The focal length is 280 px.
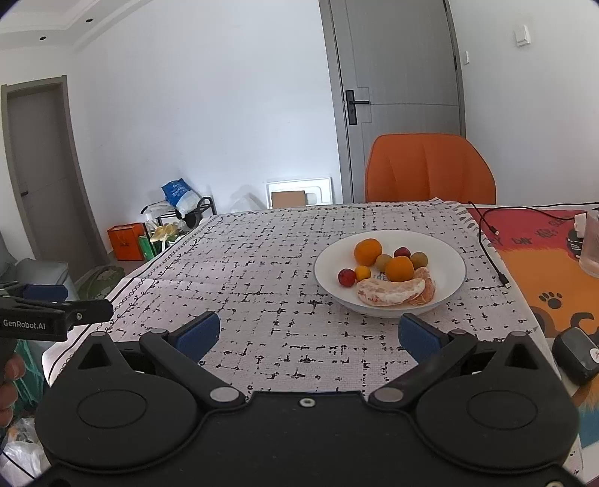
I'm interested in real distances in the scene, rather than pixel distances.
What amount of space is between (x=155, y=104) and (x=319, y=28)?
4.542 ft

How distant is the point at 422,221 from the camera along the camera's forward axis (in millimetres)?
546

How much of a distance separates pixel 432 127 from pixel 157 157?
2.110 m

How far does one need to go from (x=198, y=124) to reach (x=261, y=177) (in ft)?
2.129

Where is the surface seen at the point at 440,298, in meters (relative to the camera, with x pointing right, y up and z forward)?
(0.159, -0.061, 0.304)

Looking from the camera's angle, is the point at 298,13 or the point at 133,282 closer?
the point at 133,282

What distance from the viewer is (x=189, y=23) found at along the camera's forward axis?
1.455m

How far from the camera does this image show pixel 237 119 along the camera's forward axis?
179.2 centimetres

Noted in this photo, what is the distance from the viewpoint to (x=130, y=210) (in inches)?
89.06

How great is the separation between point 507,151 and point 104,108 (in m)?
3.042

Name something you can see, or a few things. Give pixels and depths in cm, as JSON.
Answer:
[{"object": "white bowl", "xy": [442, 255], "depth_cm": 37.2}, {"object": "orange-red mat", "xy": [543, 270], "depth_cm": 34.2}, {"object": "chair", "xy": [431, 169], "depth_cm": 88.1}]

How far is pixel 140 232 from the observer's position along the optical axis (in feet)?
7.163

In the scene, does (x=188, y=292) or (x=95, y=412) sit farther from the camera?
(x=188, y=292)

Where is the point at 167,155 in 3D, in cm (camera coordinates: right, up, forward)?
(-114.2, 74.7, 198.4)

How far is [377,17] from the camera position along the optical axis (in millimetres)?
1310

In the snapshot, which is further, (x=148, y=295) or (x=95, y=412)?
(x=148, y=295)

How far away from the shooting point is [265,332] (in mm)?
322

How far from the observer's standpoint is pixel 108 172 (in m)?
2.114
